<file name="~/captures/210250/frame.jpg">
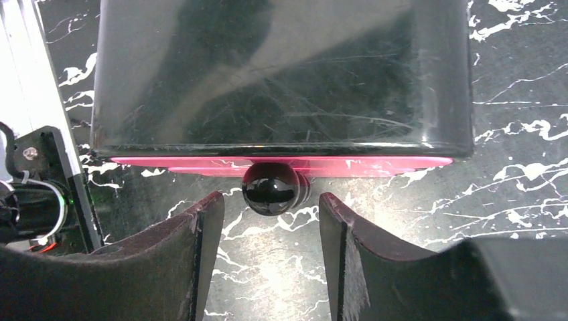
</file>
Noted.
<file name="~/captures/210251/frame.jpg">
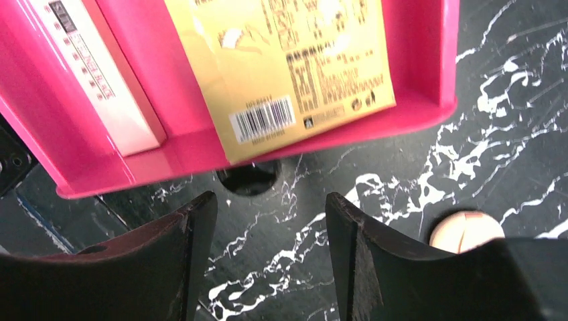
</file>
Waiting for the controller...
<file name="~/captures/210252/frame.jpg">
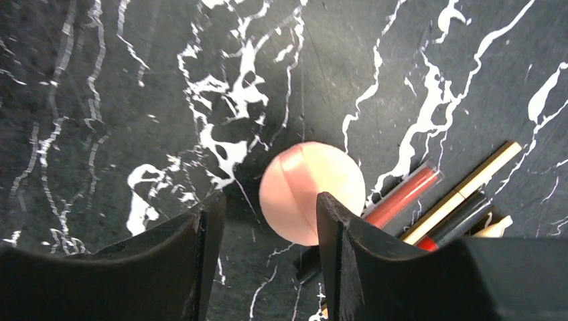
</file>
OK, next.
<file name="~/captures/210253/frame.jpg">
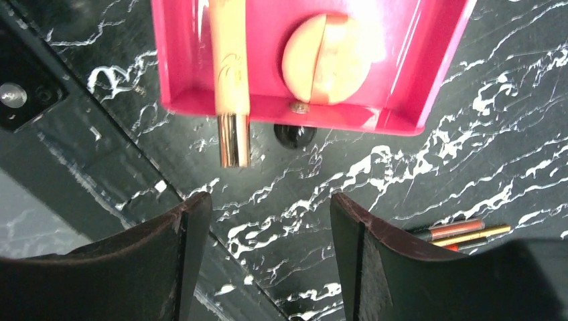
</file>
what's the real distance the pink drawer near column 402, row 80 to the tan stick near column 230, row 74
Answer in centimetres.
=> 12.5 centimetres
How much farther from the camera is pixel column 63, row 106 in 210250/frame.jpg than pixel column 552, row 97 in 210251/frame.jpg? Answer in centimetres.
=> 13.9 centimetres
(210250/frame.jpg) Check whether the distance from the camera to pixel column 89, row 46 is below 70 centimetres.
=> Yes
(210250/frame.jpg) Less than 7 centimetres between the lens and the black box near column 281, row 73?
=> No
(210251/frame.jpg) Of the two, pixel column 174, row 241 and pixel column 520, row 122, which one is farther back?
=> Pixel column 520, row 122
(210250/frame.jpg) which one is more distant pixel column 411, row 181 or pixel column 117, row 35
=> Pixel column 411, row 181
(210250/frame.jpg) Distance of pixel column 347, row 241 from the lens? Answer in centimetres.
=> 8.6 centimetres
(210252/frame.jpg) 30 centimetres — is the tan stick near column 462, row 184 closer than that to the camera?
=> Yes
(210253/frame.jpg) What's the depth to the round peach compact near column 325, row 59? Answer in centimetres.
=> 18.5 centimetres
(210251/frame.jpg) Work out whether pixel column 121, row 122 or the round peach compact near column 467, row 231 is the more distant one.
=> The round peach compact near column 467, row 231
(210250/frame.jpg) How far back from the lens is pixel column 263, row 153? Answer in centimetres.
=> 12.7 centimetres
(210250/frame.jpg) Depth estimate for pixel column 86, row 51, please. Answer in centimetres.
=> 35.9 centimetres
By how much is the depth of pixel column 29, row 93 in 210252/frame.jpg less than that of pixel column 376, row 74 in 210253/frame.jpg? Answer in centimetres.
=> 4.7 centimetres
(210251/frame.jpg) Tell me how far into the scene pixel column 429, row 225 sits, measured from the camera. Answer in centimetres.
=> 25.1 centimetres
